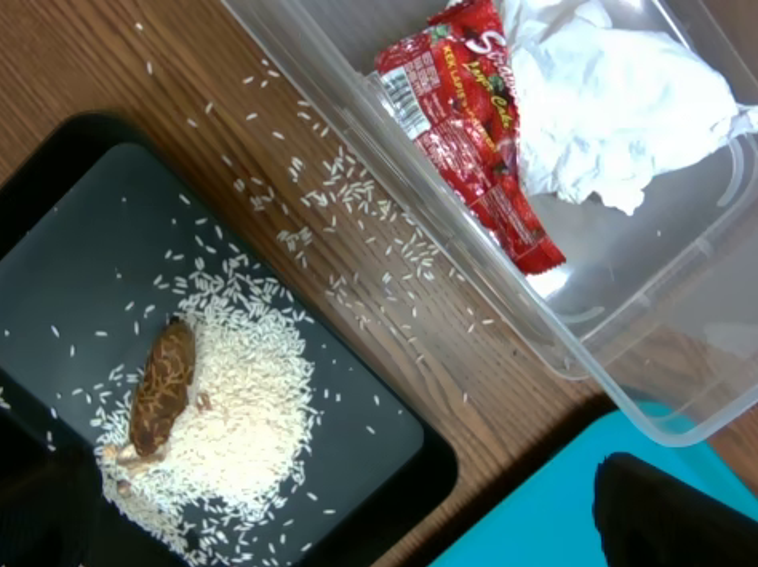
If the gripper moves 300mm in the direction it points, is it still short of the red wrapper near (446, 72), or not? no
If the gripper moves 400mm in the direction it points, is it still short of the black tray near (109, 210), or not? no
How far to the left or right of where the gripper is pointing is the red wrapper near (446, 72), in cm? right 4.5cm
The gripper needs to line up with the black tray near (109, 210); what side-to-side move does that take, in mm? left 131mm
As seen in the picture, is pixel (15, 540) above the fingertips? no
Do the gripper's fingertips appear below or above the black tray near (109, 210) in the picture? below
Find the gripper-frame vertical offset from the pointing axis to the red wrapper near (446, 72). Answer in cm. up 5.7cm
